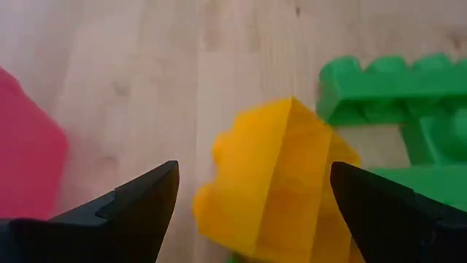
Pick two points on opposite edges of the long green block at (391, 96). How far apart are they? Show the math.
Physical span ≈ 4.0 cm
Edges: (390, 56), (393, 123)
Apparent span = √((393 - 390)² + (123 - 56)²) = 67 px
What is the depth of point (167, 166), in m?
0.096
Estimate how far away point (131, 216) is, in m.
0.065
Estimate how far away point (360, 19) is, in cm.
18.2
